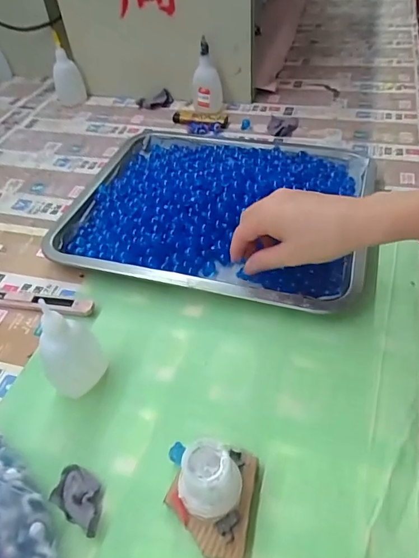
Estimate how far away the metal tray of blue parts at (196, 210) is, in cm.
46.7
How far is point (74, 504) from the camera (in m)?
0.269
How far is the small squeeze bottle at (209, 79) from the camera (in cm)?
62.4
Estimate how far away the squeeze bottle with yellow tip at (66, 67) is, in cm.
69.2
